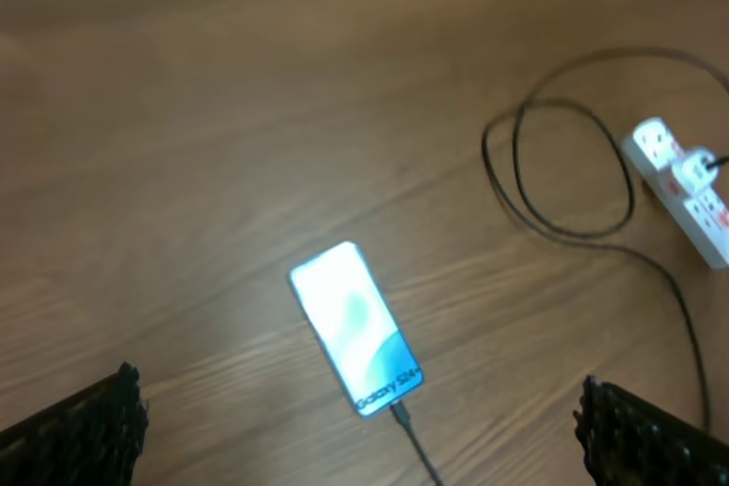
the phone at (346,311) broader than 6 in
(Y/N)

N

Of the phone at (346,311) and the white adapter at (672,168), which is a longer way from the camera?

the white adapter

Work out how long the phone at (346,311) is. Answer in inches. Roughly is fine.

6 in

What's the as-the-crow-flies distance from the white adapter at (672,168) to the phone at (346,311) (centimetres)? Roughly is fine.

44 cm

